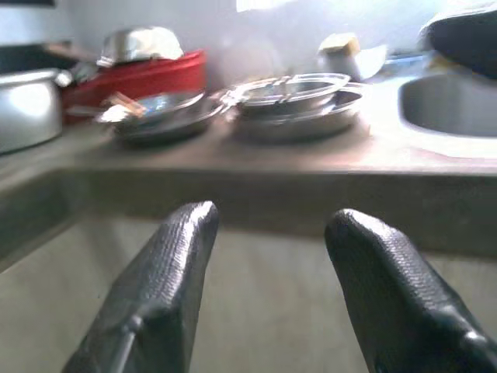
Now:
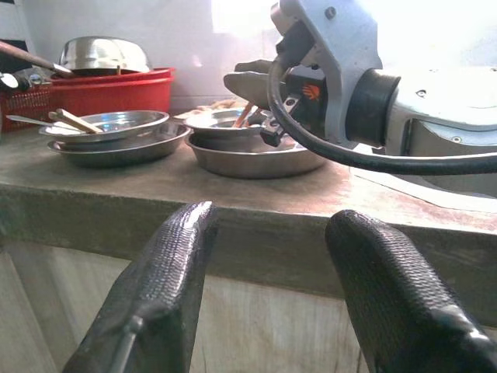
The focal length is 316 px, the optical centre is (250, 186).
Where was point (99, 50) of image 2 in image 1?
[135, 42]
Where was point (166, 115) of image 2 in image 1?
[200, 95]
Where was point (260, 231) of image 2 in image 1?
[288, 188]
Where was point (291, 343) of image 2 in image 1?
[325, 291]
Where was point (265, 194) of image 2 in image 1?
[292, 156]
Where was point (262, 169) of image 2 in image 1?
[289, 134]
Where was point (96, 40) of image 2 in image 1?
[132, 32]
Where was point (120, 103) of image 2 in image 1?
[159, 88]
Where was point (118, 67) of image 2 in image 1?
[152, 56]
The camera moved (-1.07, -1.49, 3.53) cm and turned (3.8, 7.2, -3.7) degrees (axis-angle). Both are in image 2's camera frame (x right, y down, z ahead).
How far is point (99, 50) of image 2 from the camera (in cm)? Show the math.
Same point in image 1: (135, 42)
Lens distortion: small
Without the rotation = (135, 42) rotated by (-3.8, -7.2, 3.7) degrees = (101, 51)
Shift in x = 101 - 99 = 2 px, too small to triangulate
Depth ≈ 64.4 cm
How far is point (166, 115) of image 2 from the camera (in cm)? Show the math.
Same point in image 1: (200, 95)
Lens distortion: small
Without the rotation = (200, 95) rotated by (-3.8, -7.2, 3.7) degrees = (165, 111)
Shift in y = 111 - 115 = -4 px, too small to triangulate
Depth ≈ 44.2 cm
